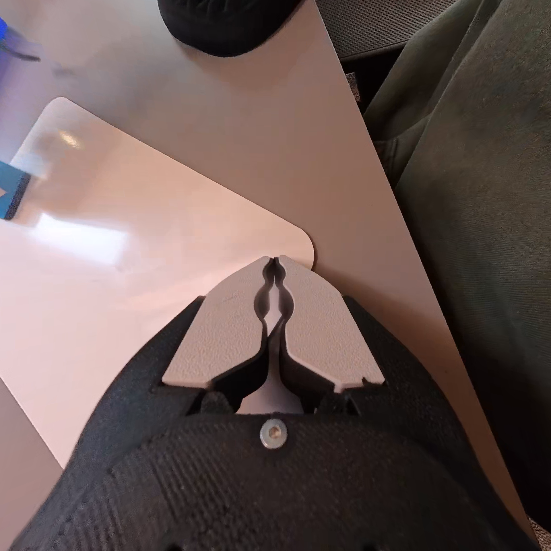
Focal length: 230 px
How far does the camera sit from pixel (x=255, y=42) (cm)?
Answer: 17.9
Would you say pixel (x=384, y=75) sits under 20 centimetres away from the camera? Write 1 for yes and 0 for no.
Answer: 0
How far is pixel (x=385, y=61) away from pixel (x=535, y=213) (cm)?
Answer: 25.9
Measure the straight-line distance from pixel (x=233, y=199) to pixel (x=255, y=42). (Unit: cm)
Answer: 12.7
